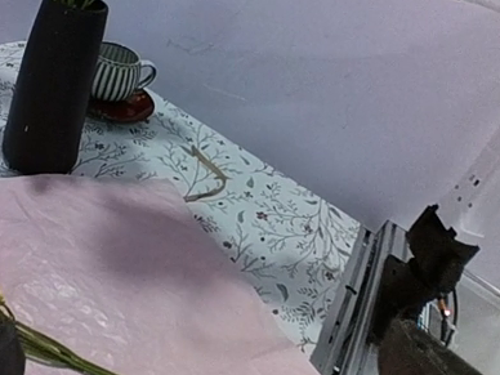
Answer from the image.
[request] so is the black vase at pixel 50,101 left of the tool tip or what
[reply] yes
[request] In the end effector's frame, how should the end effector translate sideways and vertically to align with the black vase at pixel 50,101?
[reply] left by 0.162 m and down by 0.081 m
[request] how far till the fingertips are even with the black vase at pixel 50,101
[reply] 0.359 m
